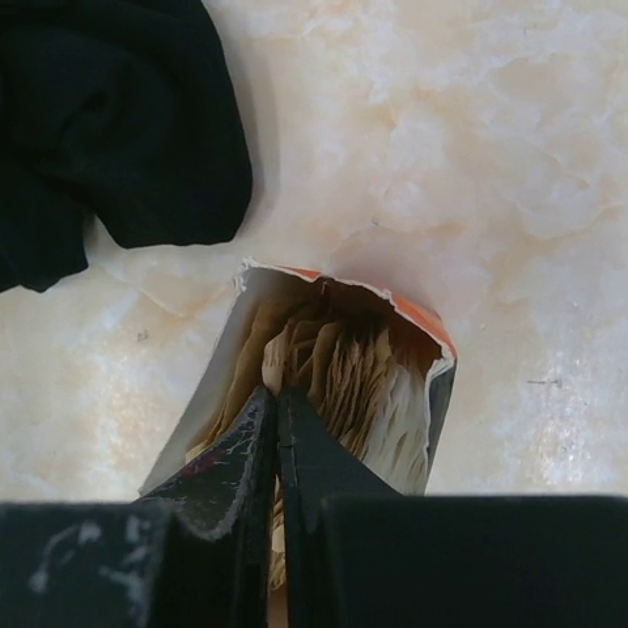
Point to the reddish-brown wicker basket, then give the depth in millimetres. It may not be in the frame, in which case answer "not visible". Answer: not visible
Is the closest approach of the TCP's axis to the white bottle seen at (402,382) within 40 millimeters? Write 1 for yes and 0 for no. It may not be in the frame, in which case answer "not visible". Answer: not visible
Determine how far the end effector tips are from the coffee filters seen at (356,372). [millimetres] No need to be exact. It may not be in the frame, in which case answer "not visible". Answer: 21 millimeters
